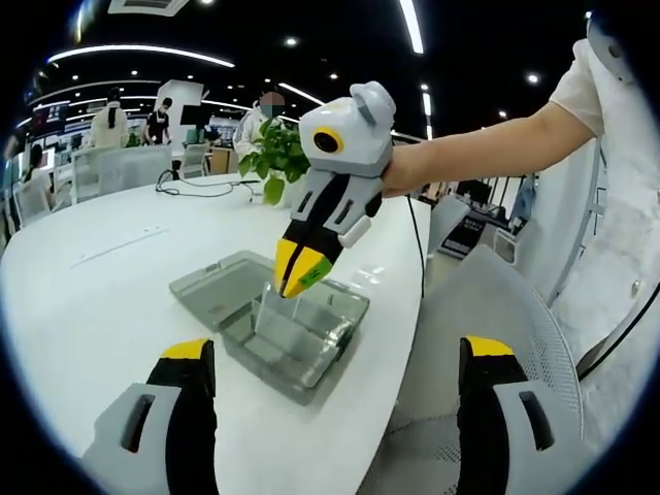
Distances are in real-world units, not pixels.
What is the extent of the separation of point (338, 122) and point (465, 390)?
182 mm

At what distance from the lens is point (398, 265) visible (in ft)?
1.64

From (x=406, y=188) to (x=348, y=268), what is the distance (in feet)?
0.81

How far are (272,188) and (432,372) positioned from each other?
24.92 inches

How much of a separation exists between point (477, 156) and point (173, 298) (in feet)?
1.47

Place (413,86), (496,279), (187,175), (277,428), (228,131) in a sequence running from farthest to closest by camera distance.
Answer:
(228,131) > (413,86) > (187,175) > (496,279) > (277,428)

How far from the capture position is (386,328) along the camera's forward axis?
30.0cm

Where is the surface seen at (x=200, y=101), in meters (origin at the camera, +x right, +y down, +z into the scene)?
(-3.206, -3.460, 3.580)

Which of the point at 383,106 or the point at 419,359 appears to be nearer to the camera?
the point at 383,106

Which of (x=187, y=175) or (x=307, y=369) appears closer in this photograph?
(x=307, y=369)

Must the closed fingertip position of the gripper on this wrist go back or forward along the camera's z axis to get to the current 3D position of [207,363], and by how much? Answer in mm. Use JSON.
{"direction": "back", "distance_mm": 42}

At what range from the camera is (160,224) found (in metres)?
0.42

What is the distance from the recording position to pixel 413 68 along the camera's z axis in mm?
2713

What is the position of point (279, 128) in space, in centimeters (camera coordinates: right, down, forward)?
(-19.1, -41.1, 66.1)

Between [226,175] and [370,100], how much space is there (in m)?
1.21

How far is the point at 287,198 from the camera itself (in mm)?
713

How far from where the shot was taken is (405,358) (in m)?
0.25

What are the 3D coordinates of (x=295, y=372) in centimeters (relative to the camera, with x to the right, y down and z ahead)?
(-4.3, 13.6, 20.4)

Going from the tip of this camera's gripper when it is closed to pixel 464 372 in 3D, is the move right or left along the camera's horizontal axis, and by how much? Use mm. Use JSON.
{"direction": "right", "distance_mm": 56}

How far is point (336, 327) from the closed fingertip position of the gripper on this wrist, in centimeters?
17.5

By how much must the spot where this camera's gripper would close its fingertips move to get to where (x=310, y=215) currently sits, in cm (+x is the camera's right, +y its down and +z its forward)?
(-2.5, -8.7, 7.8)

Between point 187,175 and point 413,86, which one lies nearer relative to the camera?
point 187,175

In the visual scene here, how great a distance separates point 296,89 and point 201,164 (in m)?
3.34

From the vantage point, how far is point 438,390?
19.0cm

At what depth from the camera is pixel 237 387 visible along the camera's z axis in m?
0.17

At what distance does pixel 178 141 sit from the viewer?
272.2 centimetres

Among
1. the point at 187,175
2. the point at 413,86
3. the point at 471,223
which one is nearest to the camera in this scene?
the point at 187,175
